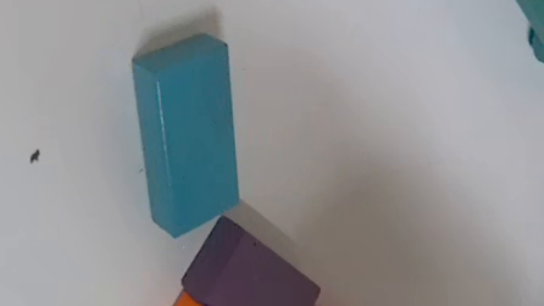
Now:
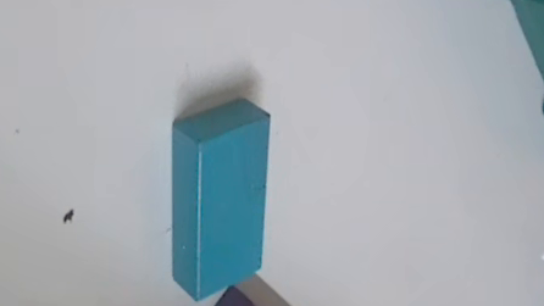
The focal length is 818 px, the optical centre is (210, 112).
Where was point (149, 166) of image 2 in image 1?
[112, 104]
